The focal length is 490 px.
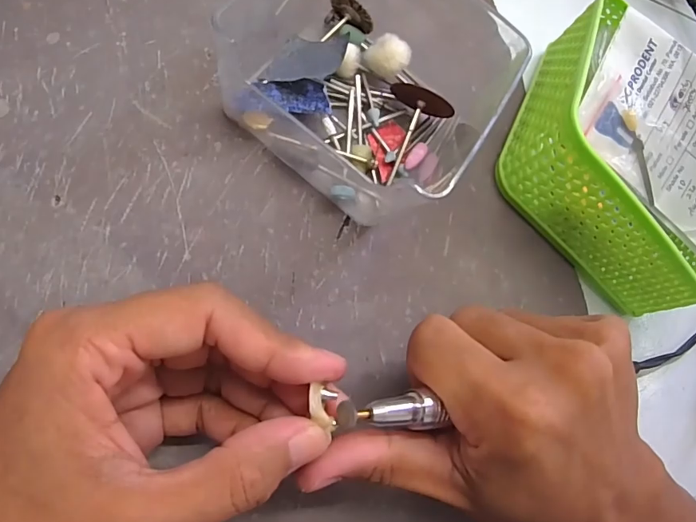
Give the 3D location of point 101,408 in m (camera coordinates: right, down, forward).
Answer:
(-0.061, 0.039, 0.110)

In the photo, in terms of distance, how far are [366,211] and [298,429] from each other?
10.5 centimetres

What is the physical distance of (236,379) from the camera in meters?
0.153

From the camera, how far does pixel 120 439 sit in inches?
4.48

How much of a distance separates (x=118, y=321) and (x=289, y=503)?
0.108 meters

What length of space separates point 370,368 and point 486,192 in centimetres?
10.1

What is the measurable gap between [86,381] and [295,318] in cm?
9.5

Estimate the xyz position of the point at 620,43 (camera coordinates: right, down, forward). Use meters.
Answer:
(0.146, -0.104, 0.207)

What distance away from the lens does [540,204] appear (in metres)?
0.221

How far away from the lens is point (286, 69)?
0.655 feet

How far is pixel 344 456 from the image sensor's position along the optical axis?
0.143 metres

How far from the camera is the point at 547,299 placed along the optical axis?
0.232 metres

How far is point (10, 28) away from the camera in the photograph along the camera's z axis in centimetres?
17.4

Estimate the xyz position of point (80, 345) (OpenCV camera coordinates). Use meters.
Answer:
(-0.065, 0.022, 0.108)

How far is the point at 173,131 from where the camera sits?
19.0 cm

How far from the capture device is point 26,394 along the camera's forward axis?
10.0 centimetres
